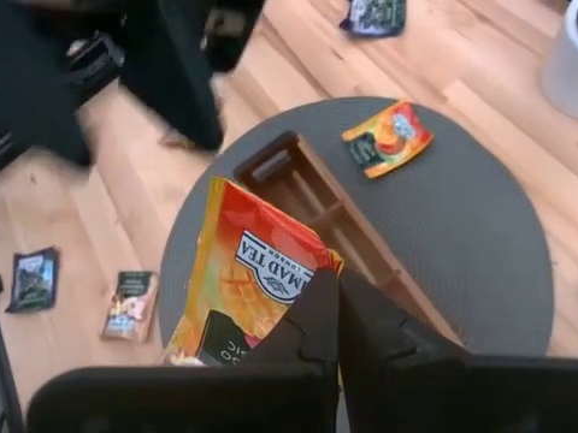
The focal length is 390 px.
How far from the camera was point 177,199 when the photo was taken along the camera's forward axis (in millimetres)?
454

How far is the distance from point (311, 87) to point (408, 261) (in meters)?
0.228

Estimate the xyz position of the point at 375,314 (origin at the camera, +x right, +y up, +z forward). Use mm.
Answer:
(17, -19, 75)

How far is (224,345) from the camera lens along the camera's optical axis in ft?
0.465

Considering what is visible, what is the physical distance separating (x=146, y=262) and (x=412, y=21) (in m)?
0.404

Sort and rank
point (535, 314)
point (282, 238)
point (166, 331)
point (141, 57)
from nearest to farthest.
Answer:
point (282, 238) → point (141, 57) → point (535, 314) → point (166, 331)

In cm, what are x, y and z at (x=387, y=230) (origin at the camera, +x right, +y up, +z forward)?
(9.3, -1.3, 36.7)

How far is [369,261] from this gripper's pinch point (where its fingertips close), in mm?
254

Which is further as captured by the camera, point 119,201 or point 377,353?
point 119,201

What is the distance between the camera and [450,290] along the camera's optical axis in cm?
33.3

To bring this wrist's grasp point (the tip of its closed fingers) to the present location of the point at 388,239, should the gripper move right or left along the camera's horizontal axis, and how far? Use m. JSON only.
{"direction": "right", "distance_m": 0.080}

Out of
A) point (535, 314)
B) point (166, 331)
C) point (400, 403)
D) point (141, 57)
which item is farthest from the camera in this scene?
point (166, 331)

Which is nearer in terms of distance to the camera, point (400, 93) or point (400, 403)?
point (400, 403)

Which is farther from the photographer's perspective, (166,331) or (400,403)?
(166,331)

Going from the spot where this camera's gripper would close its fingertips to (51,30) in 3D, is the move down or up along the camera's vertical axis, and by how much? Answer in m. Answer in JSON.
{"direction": "up", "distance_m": 0.088}

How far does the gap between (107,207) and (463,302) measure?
410mm

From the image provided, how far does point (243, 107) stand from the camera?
0.467m

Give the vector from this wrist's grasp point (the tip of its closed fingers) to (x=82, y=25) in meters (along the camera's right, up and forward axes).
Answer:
(-0.092, 0.092, 0.041)

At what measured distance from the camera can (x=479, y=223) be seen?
1.126ft

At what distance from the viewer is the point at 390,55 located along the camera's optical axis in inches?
16.90

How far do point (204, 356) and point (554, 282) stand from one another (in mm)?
299

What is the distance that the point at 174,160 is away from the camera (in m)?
0.474

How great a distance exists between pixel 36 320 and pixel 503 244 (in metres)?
0.509

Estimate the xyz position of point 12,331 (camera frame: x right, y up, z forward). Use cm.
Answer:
(-32.9, -13.7, 46.6)

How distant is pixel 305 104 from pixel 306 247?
35.1cm

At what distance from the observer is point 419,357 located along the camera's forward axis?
0.059 meters

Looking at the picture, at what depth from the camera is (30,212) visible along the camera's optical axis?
51.9 centimetres
